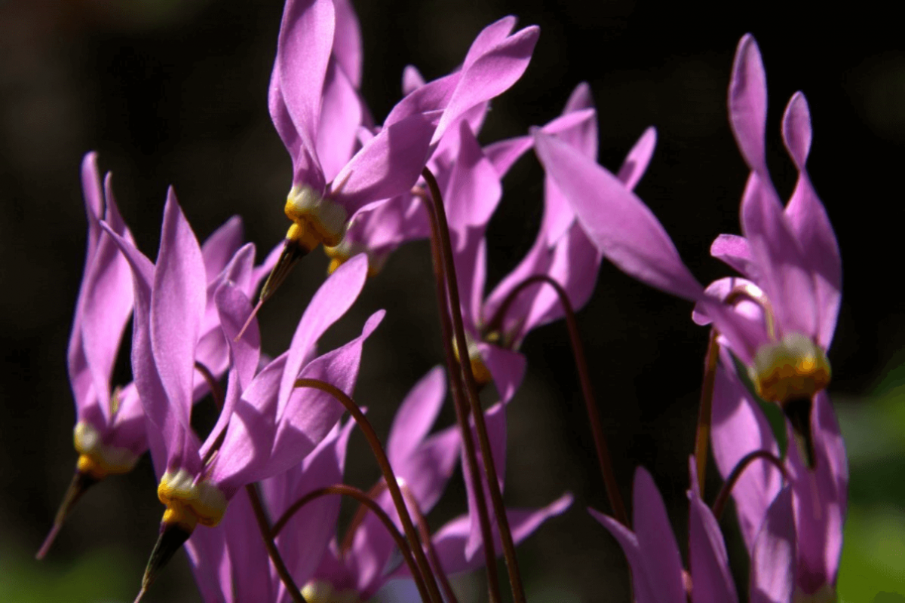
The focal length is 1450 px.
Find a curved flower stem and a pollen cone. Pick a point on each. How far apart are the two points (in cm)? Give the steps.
Curved flower stem: pixel (583, 381), depth: about 11.7 cm
Pollen cone: pixel (66, 508), depth: about 11.6 cm
Gap in the image plane: about 4.3 cm
Depth gap = 11.7 - 11.6 = 0.1 cm
Distance = sqrt(gap in the image plane^2 + depth gap^2) = sqrt(4.3^2 + 0.1^2) = 4.3 cm
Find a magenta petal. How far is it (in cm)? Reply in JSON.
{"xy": [811, 222], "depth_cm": 9.7}
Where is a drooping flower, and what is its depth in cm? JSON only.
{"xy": [103, 337], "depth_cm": 11.7}
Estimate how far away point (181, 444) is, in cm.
10.4
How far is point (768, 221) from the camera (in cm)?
9.5
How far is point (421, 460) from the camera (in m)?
0.14
